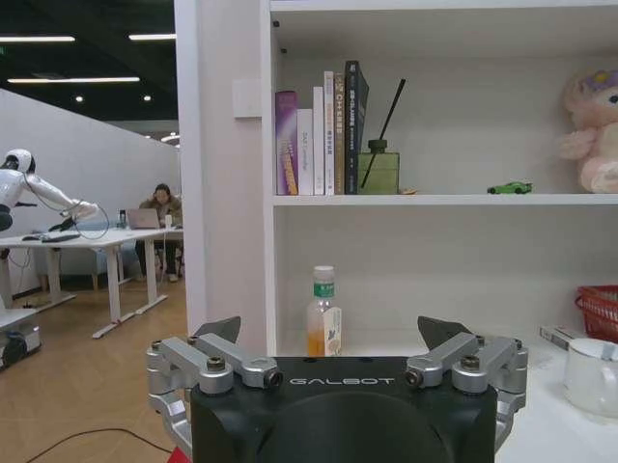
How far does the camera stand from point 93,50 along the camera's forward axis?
18.637 feet

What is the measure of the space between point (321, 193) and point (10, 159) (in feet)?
9.391

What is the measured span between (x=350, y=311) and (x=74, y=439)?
62.29 inches

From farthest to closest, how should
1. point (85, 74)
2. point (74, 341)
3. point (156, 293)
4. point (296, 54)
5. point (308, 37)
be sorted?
point (85, 74) → point (156, 293) → point (74, 341) → point (296, 54) → point (308, 37)

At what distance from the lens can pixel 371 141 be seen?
807 mm

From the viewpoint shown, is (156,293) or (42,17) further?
(42,17)

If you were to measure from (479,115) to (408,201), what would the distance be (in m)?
0.378

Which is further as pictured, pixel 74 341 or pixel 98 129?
pixel 98 129

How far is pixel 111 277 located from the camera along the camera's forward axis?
3022 mm

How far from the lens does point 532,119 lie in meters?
0.900

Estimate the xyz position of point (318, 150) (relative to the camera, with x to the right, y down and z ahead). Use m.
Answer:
(0.015, -0.169, 0.744)

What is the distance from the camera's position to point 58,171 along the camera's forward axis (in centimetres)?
435.4

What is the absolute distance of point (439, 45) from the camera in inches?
32.03

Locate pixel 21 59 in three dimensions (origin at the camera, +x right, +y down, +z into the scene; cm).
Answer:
(-416.8, -256.9, 542.6)

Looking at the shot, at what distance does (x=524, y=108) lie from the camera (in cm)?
89.8

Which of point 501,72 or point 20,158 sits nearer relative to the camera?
point 501,72

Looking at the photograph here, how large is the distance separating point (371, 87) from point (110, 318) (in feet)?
10.716

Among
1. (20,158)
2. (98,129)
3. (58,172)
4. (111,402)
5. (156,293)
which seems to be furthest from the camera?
(98,129)

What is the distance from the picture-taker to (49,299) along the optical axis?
12.533ft

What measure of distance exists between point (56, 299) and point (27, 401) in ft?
6.467

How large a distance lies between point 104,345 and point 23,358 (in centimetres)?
48.6

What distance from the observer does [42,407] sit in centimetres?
197.7

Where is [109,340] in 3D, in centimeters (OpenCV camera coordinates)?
(-152.9, 78.7, 286.7)
